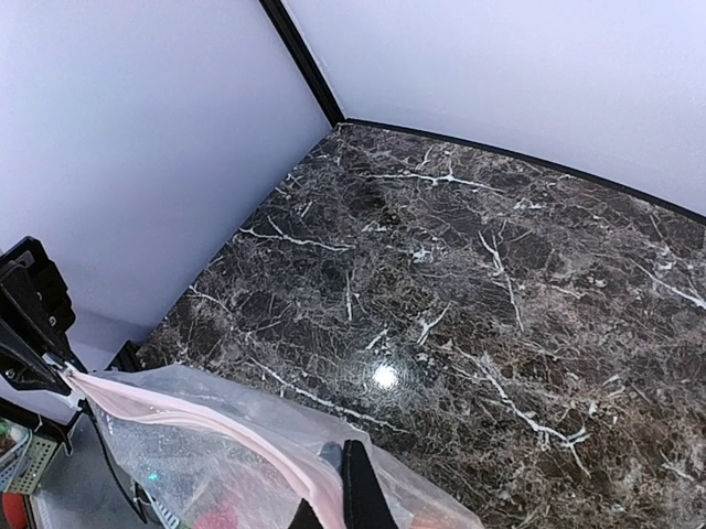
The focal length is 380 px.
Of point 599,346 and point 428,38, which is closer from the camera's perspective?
point 599,346

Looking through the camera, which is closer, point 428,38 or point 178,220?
point 428,38

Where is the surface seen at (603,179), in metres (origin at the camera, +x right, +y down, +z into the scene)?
(0.411, -0.136, 0.487)

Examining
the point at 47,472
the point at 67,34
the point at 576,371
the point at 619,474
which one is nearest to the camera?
the point at 619,474

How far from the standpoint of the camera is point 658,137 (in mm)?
372

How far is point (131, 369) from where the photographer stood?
0.671m

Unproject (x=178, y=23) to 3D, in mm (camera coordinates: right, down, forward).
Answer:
(-308, -453, 562)

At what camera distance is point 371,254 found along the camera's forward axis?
595mm

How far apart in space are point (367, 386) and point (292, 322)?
0.169 m

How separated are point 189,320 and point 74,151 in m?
0.383

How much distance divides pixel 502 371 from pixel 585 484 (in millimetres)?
170

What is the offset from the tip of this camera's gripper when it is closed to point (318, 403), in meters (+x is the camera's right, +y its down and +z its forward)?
(-0.033, 0.135, 0.392)

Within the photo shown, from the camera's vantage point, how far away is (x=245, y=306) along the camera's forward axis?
64.3 centimetres

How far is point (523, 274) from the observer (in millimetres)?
468

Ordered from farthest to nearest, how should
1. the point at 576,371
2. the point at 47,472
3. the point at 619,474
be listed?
the point at 47,472, the point at 576,371, the point at 619,474

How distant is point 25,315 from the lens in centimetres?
15.8

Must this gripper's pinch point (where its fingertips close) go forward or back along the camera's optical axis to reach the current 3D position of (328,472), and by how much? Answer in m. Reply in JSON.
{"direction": "back", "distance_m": 0.018}

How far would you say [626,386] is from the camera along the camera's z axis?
0.333 m

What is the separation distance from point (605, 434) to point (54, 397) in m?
0.982

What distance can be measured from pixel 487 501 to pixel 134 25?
0.880 m

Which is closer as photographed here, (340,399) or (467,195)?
(340,399)

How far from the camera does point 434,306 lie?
498 millimetres

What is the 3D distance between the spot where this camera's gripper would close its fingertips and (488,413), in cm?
36.2

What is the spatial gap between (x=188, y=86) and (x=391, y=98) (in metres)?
0.408

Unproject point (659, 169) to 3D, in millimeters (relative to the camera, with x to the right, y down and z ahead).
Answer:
(462, -141, 405)

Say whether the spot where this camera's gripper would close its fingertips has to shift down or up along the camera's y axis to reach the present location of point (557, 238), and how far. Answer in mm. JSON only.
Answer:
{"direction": "up", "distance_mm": 90}

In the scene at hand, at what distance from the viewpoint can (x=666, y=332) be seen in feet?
1.107
